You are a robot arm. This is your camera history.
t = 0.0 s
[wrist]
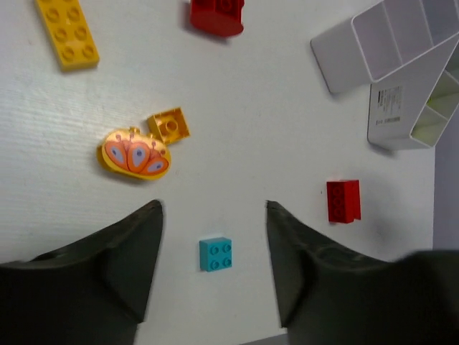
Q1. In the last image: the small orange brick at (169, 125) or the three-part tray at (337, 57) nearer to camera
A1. the small orange brick

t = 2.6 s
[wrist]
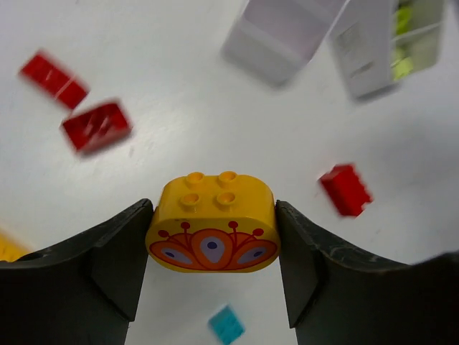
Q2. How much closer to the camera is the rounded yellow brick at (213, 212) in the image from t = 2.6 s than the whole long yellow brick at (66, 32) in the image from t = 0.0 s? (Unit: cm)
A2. 11.1 centimetres

